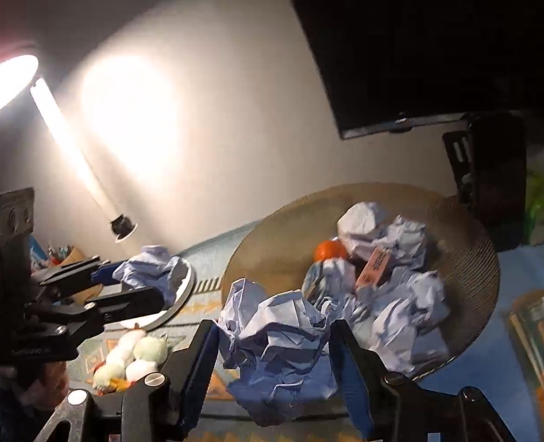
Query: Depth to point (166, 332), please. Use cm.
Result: The depth is 34.8 centimeters.
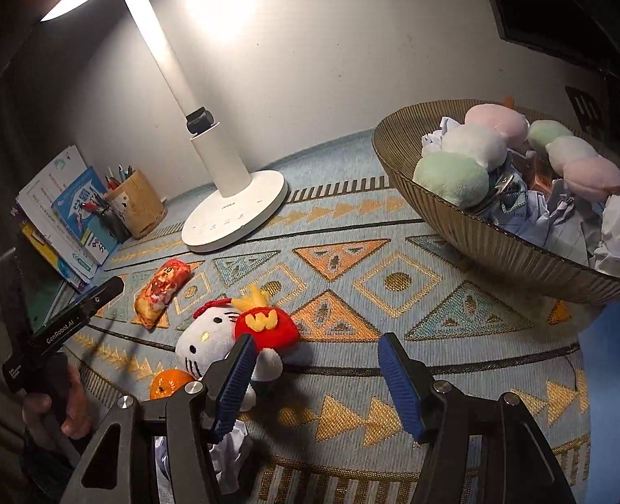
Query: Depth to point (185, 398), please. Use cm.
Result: The depth is 6.3 centimeters.
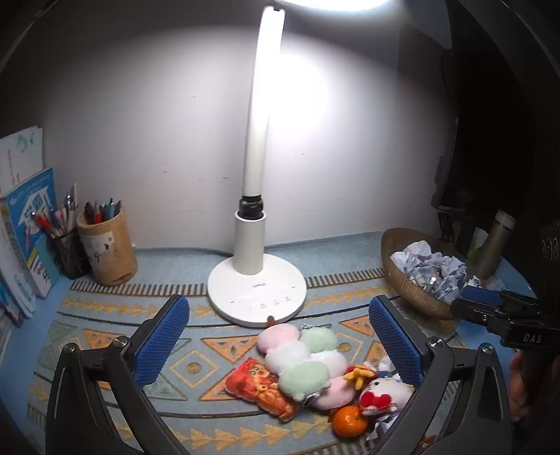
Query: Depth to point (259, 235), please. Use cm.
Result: The depth is 32.2 centimeters.
